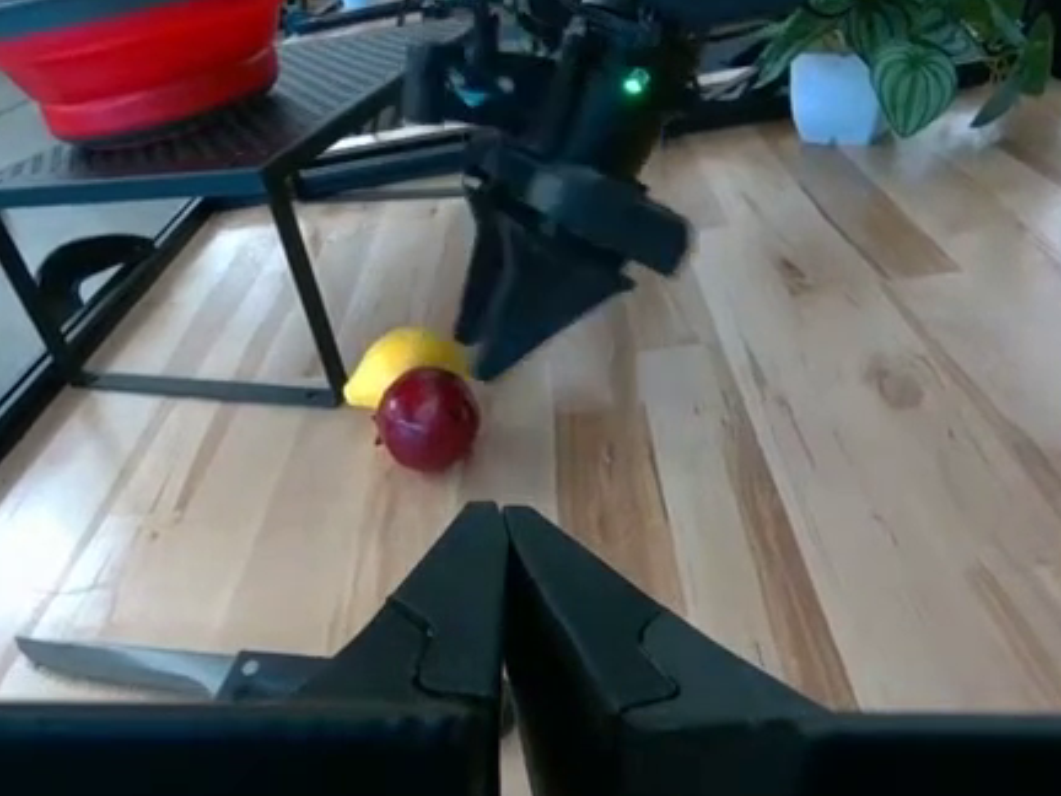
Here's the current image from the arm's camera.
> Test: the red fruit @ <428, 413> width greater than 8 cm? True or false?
False.
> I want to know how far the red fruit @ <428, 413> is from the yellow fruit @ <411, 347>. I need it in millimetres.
61 mm.
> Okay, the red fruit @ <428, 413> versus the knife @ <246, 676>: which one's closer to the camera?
The knife.
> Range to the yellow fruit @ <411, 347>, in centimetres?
40.7 cm.
